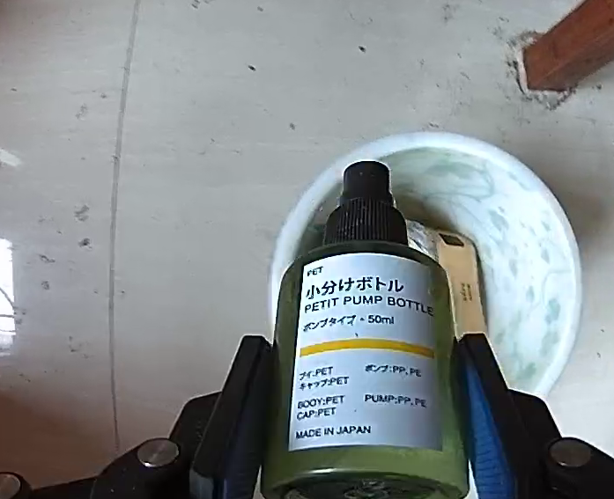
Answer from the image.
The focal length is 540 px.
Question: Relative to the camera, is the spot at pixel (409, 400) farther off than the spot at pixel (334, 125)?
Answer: No

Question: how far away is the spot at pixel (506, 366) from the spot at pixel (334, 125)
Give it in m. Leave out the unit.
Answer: 0.25

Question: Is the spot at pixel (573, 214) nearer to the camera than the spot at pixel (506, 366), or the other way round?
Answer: spot at pixel (506, 366)

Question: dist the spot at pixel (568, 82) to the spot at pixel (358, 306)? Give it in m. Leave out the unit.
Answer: 0.46

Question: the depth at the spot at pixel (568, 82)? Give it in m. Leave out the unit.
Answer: 0.46

